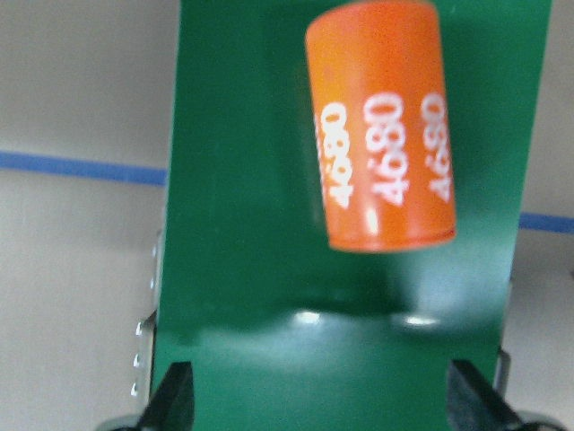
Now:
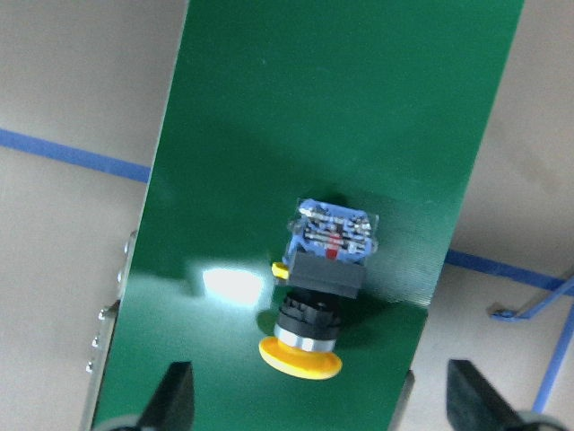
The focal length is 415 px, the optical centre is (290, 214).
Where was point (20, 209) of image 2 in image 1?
[42, 234]
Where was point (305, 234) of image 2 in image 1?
moved
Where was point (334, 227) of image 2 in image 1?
moved
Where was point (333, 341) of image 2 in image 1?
moved
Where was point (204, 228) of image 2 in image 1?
[234, 216]
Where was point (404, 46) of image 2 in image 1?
out of view
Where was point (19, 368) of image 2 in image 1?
[64, 404]
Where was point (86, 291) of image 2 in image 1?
[122, 312]
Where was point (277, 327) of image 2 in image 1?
moved
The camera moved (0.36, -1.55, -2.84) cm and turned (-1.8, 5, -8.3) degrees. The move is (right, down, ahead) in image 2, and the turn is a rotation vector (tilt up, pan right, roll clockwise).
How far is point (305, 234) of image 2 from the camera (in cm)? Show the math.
Same point in image 1: it moved, so can't triangulate
Depth by eye ≈ 18.6 cm
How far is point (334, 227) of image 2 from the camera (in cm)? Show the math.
Same point in image 1: it moved, so can't triangulate
Depth by eye ≈ 18.9 cm
